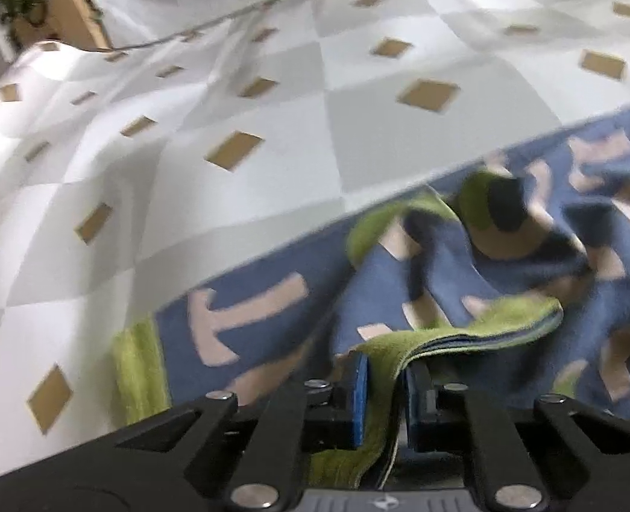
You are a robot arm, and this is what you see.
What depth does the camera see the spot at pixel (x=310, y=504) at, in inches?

2.4 inches.

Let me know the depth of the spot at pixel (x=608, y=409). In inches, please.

6.1 inches.

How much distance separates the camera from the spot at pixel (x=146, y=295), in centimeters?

29.9 centimeters.

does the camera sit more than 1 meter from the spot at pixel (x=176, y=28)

Yes.

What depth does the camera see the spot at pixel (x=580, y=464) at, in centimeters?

6.1 centimeters.

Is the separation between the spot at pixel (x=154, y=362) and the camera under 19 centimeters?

No.

